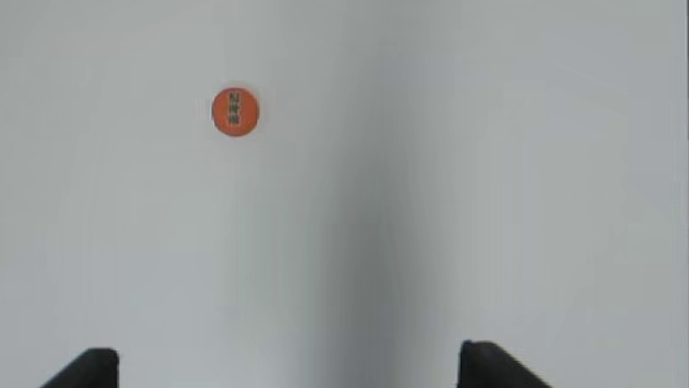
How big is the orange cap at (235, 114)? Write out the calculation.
Actual span: about 3.2 cm
Opposite edges: (235, 87), (235, 136)
Span in the image = 136 - 87 = 49 px
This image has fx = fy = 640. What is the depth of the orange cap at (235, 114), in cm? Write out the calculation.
Distance = focal length * actual span / span in the image = 640 * 3.2 / 49 = 41.8 cm
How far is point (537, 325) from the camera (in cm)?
41.1
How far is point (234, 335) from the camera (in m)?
0.405
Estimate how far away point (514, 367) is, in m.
0.106
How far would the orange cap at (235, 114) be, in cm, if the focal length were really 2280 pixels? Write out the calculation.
Distance = focal length * actual span / span in the image = 2280 * 3.2 / 49 = 148.9 cm
